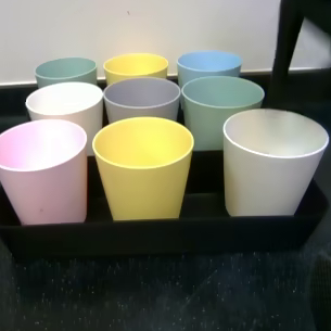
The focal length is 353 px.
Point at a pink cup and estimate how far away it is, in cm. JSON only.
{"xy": [40, 169], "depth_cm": 24.9}
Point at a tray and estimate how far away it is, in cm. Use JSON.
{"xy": [152, 239], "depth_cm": 27.6}
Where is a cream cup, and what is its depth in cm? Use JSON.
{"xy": [273, 161], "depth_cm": 24.9}
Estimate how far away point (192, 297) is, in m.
0.25
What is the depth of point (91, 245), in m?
0.28
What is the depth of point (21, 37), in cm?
48.5
